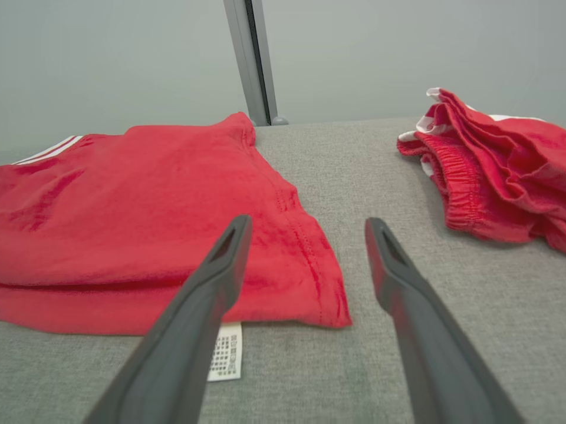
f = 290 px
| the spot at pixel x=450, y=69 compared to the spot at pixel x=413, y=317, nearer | The spot at pixel x=413, y=317 |
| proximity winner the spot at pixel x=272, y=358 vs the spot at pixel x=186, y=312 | The spot at pixel x=186, y=312 |
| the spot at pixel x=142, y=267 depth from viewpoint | 16.9 centimeters |
